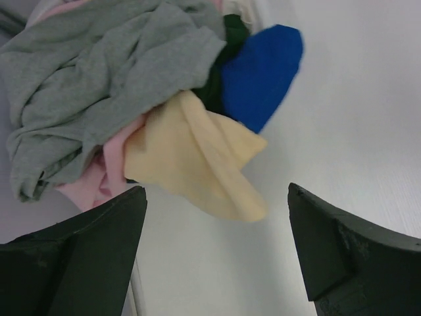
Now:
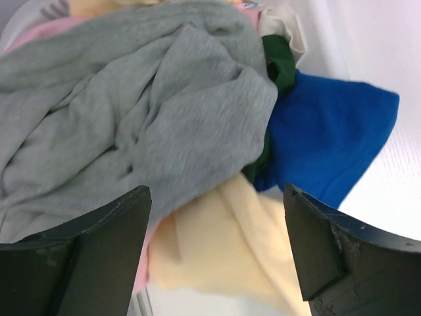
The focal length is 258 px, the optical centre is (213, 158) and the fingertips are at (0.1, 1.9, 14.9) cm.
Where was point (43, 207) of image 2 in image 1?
[51, 132]
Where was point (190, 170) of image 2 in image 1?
[156, 89]
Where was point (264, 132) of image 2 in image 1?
[211, 64]
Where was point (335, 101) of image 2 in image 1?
[264, 44]
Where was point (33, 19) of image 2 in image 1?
[56, 2]
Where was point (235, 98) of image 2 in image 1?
[191, 43]
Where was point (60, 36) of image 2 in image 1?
[74, 11]
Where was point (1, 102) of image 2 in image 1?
[25, 58]
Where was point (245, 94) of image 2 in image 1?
[199, 40]
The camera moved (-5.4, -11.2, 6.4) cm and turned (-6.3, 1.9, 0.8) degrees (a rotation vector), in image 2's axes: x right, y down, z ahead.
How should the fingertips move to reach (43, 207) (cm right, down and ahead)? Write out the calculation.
Same point in image 1: (51, 132)
Lens distortion: small
With the camera's turn undone = (51, 132) rotated by (6.3, -1.9, -0.8) degrees = (35, 104)
Disparity in y = 104 - 207 = -103 px
Pixels from centre = 104 - 158 = -54 px
Depth = (focal length · move down - pixels from centre · move ahead) / disparity = (258 · (-11.2) - (-54) · 6.4) / (-103) = (-2889.6 - (-345.6)) / (-103) = -2544 / (-103) = 24.7 cm
Right of the camera ≈ -16.5 cm
Down from the camera ≈ 4.7 cm
From the fingertips = (right, down, depth) - fingertips = (-16.5, 4.7, 24.7) - (0.1, 1.9, 14.9) = (-16.6, 2.8, 9.8) cm
Would closing now pinch that exact spot? no
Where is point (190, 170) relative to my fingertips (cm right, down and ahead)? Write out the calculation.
Same point in image 1: (156, 89)
Lens distortion: small
With the camera's turn undone = (156, 89) rotated by (6.3, -1.9, -0.8) degrees = (143, 58)
Disparity in y = 58 - 170 = -112 px
Pixels from centre = 58 - 158 = -100 px
Depth = (focal length · move down - pixels from centre · move ahead) / disparity = (258 · (-11.2) - (-100) · 6.4) / (-112) = (-2889.6 - (-640)) / (-112) = -2249.6 / (-112) = 20.1 cm
Right of the camera = (x - centre x) · depth / focal length = (190 - 213) · 20.1 / 258 = -1.8 cm
Down from the camera = (y - centre y) · depth / focal length = (170 - 158) · 20.1 / 258 = 0.9 cm
From the fingertips = (right, down, depth) - fingertips = (-1.8, 0.9, 20.1) - (0.1, 1.9, 14.9) = (-1.9, -1.0, 5.2) cm
Would closing now pinch that exact spot? no
